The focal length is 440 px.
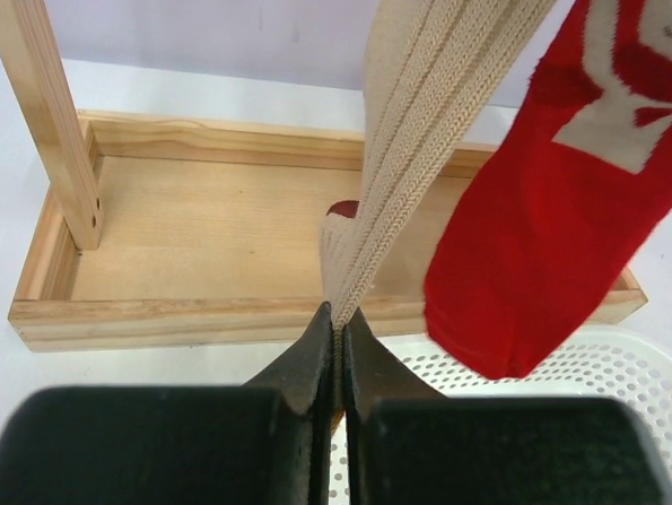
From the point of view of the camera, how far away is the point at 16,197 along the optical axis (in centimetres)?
41.8

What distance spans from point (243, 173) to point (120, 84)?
214 mm

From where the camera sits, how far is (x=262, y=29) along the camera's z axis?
23.32 inches

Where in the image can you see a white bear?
(613,119)

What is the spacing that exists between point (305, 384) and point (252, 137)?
1.418 feet

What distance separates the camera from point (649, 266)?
1.845ft

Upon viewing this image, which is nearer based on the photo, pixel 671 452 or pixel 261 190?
pixel 671 452

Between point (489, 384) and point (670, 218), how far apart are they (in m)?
0.468

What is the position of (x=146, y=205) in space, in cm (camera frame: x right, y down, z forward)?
(-18.9, -4.7, 44.1)

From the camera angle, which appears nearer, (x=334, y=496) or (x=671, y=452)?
(x=334, y=496)

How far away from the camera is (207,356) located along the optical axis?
36.5cm

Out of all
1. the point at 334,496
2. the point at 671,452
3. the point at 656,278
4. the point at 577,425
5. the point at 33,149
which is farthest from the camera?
the point at 656,278

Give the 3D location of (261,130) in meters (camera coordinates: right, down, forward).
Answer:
(-0.080, -0.131, 0.476)

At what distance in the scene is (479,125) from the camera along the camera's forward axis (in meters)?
0.678

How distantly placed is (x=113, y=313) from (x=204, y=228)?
0.141 metres

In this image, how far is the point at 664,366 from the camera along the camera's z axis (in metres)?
0.363

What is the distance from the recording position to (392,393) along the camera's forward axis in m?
0.076

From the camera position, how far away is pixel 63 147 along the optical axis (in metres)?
0.312
